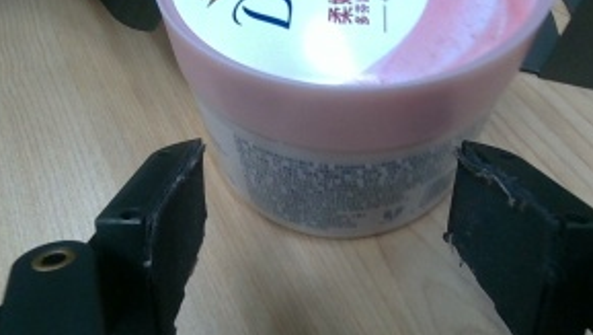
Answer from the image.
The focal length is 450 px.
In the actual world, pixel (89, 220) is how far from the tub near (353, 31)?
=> about 111 mm
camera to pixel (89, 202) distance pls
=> about 154 mm
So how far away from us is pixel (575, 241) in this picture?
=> about 68 mm
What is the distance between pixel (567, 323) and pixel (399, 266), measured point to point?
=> about 65 mm
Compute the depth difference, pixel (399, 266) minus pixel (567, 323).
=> about 63 mm
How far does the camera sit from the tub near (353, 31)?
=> about 92 mm
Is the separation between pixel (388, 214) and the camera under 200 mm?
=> yep
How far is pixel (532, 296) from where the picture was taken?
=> about 76 mm
